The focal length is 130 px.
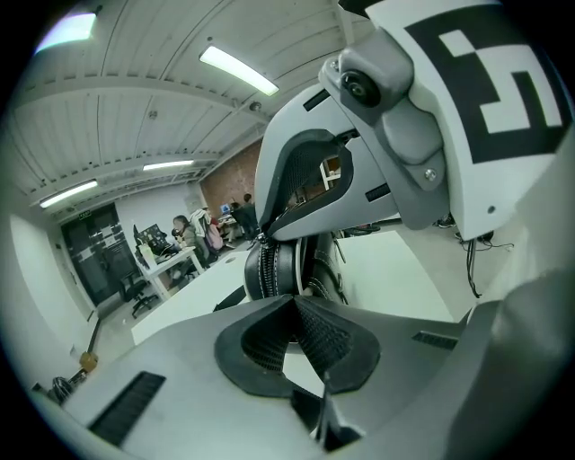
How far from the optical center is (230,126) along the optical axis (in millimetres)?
2438

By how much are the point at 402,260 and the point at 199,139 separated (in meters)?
3.82

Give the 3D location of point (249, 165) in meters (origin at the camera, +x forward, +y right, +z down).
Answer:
(3.340, -1.084, -1.700)

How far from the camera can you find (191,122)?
69.64 inches

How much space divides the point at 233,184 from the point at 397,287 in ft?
14.15

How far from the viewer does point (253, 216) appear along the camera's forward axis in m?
2.68

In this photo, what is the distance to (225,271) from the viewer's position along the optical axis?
0.51m

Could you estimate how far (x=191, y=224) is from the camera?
177.4 centimetres

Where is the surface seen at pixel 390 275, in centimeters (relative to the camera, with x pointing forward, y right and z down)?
(24.4, 21.5, 9.9)

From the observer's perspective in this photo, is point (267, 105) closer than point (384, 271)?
No

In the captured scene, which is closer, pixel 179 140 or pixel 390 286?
pixel 390 286

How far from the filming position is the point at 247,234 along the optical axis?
8.520 feet

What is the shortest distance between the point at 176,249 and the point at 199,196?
12.657 feet

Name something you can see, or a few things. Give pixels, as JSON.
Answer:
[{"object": "bag", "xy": [274, 270]}]

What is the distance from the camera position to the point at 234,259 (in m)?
0.62

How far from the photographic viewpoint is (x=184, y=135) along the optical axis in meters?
2.00

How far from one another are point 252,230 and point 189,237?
1.15 meters
